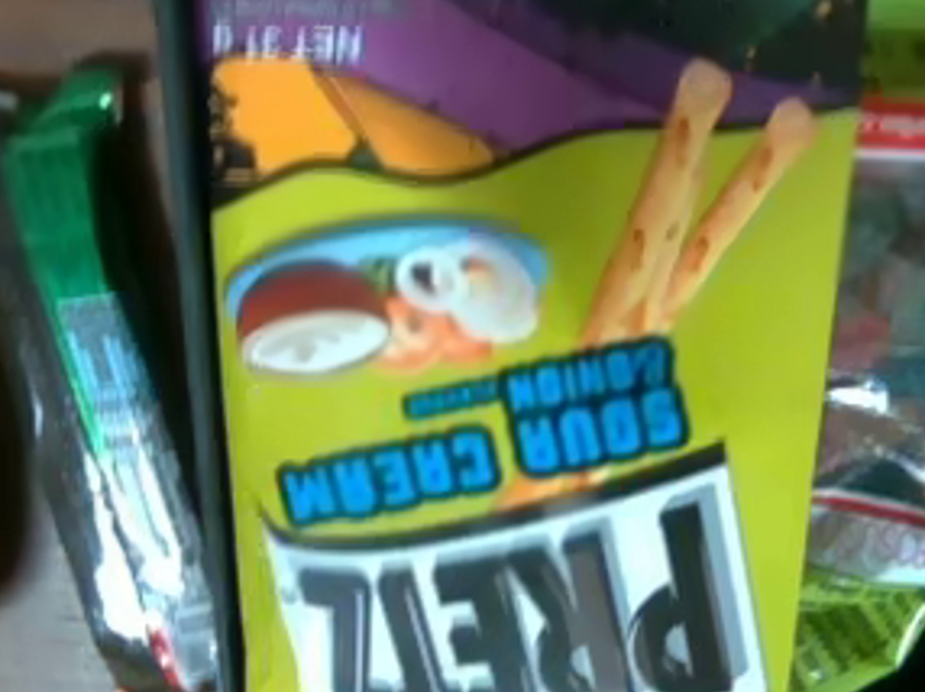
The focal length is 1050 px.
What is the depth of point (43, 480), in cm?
20.6
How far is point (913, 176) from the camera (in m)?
0.176
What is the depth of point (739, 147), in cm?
12.2
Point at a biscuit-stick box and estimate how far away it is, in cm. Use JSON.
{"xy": [528, 114], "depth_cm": 12.2}
